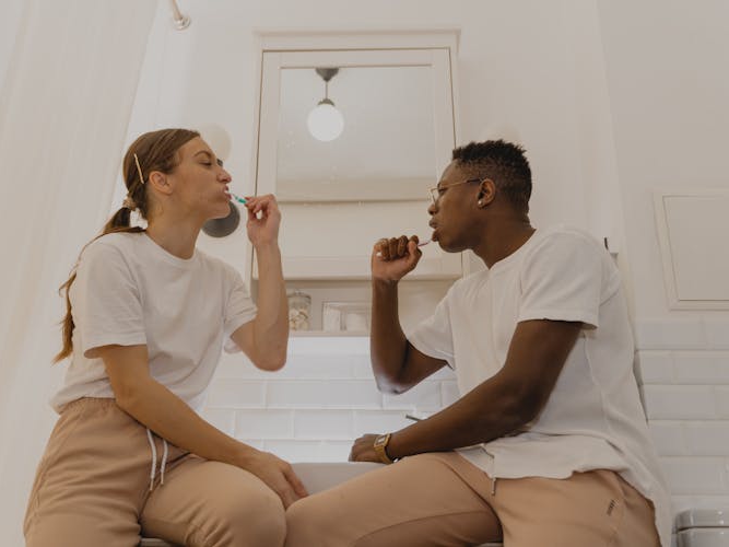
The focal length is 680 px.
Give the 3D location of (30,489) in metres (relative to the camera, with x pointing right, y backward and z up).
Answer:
(-0.60, -1.22, -0.39)

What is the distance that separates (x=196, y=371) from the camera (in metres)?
1.22

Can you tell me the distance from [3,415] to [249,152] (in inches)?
41.3

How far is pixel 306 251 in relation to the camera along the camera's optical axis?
1.82m

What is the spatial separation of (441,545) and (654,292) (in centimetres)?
94

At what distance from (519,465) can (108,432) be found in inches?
24.8

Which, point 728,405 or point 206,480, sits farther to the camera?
point 728,405

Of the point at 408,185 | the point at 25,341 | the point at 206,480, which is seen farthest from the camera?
the point at 408,185

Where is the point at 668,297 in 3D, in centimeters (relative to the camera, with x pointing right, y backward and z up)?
(74, -168, -6)

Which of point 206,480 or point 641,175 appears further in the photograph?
point 641,175

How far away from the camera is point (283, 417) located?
175 cm

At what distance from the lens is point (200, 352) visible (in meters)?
1.23

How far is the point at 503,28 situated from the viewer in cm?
216

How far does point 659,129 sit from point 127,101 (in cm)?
135

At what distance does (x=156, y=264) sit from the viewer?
4.05ft

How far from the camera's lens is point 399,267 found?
61.0 inches

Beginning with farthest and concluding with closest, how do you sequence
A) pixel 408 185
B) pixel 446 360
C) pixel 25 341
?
pixel 408 185 > pixel 446 360 > pixel 25 341

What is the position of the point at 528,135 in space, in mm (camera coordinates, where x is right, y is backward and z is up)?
(480, -2015, 405)

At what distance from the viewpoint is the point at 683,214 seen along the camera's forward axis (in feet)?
5.68

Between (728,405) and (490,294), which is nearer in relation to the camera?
(490,294)

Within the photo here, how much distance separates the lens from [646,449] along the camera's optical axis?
106cm

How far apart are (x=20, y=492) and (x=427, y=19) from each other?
5.72 feet

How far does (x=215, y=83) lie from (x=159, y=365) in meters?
1.20
